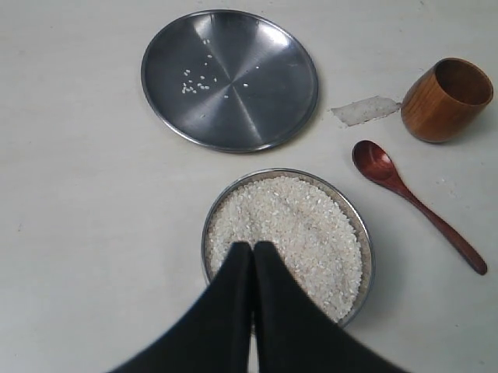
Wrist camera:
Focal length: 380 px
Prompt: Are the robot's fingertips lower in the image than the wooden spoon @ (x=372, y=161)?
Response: Yes.

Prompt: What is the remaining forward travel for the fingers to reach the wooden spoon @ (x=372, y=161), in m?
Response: 0.300 metres along the approach axis.

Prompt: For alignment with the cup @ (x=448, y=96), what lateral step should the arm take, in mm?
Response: About 202 millimetres right, I think.

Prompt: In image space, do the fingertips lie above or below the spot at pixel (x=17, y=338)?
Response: In the camera image, the fingertips are above the spot at pixel (x=17, y=338).

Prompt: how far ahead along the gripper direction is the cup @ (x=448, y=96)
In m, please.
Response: Still 0.293 metres.

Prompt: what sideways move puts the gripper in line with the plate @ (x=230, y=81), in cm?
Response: About 2.2 centimetres left, I think.

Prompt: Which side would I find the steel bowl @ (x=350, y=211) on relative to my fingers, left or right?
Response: From what I can see, right.

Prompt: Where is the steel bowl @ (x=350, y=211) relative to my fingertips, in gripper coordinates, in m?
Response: Go 0.086 metres right, 0.078 metres down and 0.194 metres forward.

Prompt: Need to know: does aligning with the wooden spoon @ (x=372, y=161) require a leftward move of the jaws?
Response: No.

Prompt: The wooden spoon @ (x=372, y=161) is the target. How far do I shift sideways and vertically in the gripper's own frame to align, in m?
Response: Shift 0.136 metres right and 0.069 metres down.

